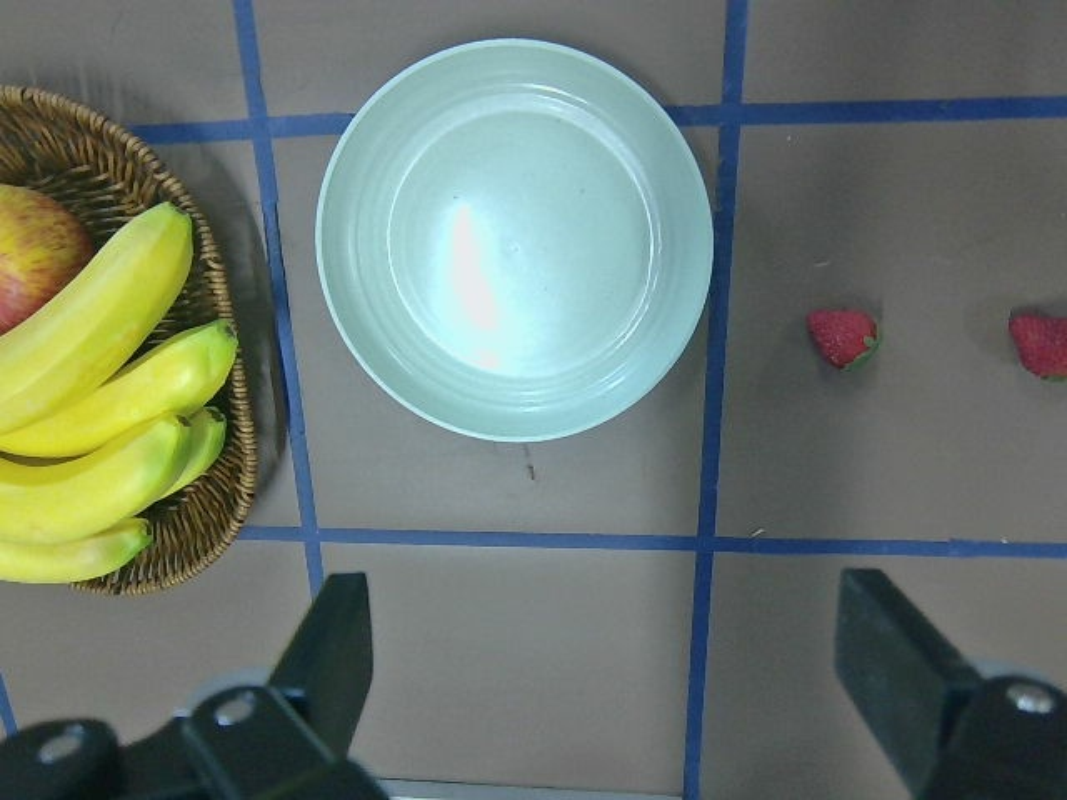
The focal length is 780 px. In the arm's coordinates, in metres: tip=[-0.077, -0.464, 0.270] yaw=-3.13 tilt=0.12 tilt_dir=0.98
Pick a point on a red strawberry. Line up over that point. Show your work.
Red strawberry: pixel (842, 334)
Going straight down, the gripper lands at: (614, 318)
Gap right in the image ≈ 0.113 m
Gap up in the image ≈ -0.004 m
Image right, in the arm's axes = (cos(yaw), sin(yaw)) = (cos(-3.13), sin(-3.13)) = (-1.000, -0.012)
Image up, in the arm's axes = (-sin(yaw), cos(yaw)) = (0.012, -1.000)
Move = gap right · image right + gap up · image up = 0.113 · (-1.000, -0.012) + (-0.004) · (0.012, -1.000) = (-0.113, 0.003) m
Goal = tip + move = (-0.077, -0.464) + (-0.113, 0.003) = (-0.190, -0.461) m
Distance to move = √((-0.113)² + 0.003²) = 0.113 m
Lined up before moving (within 0.02 m)? 0.113 ≥ 0.02, so no
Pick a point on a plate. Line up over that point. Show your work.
Plate: pixel (512, 217)
Going straight down, the gripper lands at: (614, 318)
Gap right in the image ≈ -0.052 m
Gap up in the image ≈ 0.053 m
Image right, in the arm's axes = (cos(yaw), sin(yaw)) = (cos(-3.13), sin(-3.13)) = (-1.000, -0.012)
Image up, in the arm's axes = (-sin(yaw), cos(yaw)) = (0.012, -1.000)
Move = gap right · image right + gap up · image up = -0.052 · (-1.000, -0.012) + 0.053 · (0.012, -1.000) = (0.053, -0.052) m
Goal = tip + move = (-0.077, -0.464) + (0.053, -0.052) = (-0.024, -0.516) m
Distance to move = √(0.053² + (-0.052)²) = 0.074 m
Lined up before moving (within 0.02 m)? 0.074 ≥ 0.02, so no
